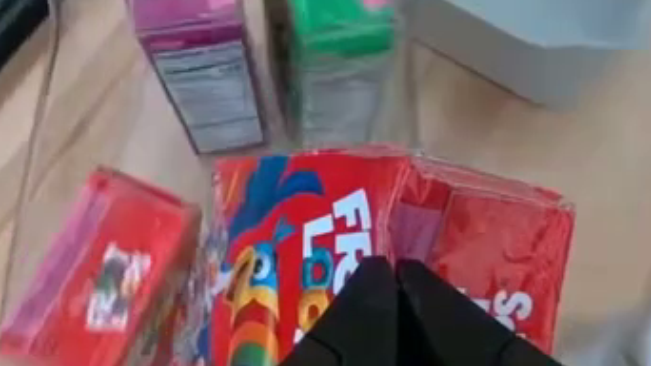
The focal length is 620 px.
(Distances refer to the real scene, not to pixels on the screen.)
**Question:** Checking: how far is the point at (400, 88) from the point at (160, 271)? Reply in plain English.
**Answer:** I get 8.1 in.

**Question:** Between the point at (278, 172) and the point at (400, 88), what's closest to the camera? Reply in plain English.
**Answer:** It looks like the point at (278, 172) is nearer.

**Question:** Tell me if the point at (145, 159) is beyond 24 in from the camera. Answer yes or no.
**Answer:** no

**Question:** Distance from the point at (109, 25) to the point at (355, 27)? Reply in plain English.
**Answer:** 8.1 in or so.

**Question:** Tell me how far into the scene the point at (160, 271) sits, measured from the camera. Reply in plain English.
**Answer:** Estimated at 8.1 in.

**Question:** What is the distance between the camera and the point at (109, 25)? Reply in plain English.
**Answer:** The point at (109, 25) sits about 14.9 in away.

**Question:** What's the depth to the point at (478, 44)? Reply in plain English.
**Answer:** Depth: 13.3 in.

